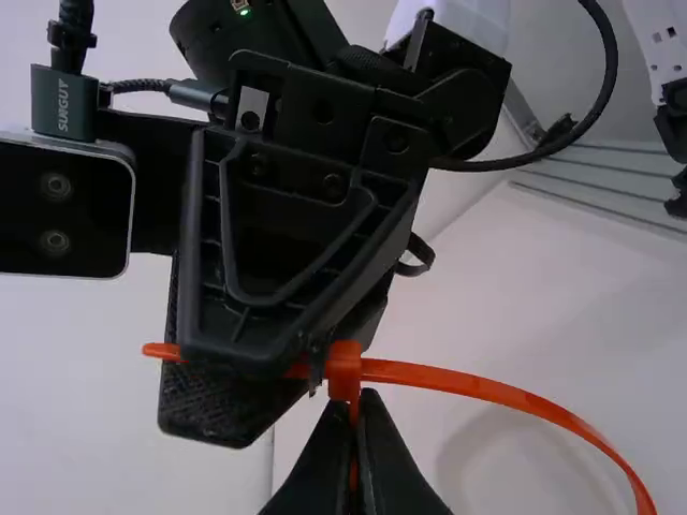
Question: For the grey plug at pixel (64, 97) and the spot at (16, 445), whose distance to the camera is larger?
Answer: The spot at (16, 445).

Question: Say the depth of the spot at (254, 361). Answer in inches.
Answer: About 2.5 in.

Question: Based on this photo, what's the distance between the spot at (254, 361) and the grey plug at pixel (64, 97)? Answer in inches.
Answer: About 4.5 in.

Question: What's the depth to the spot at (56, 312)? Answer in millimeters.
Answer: About 609 mm.

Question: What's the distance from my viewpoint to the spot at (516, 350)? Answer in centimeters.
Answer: About 54.0 cm.

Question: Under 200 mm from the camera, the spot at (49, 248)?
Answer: Yes.

